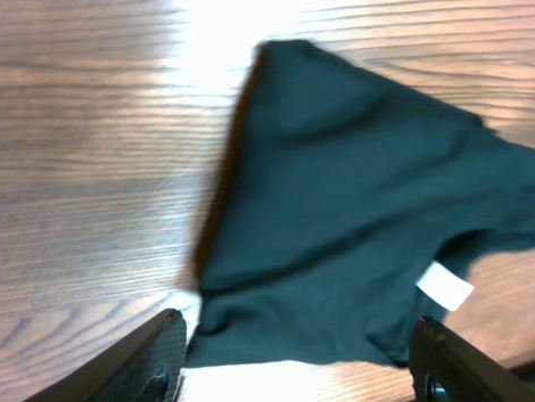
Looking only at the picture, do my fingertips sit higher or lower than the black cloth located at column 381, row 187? In the picture, the fingertips appear lower than the black cloth located at column 381, row 187.
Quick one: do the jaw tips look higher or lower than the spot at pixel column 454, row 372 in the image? In the image, the jaw tips appear higher than the spot at pixel column 454, row 372.
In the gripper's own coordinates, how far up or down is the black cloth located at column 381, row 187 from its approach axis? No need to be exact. It's 3 centimetres down in the gripper's frame.
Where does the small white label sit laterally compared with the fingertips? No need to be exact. 11 centimetres to the right, approximately.
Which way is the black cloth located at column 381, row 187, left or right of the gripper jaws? From what I can see, right.
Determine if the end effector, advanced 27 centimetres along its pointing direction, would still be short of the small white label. no
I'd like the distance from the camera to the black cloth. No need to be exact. About 24 centimetres from the camera.
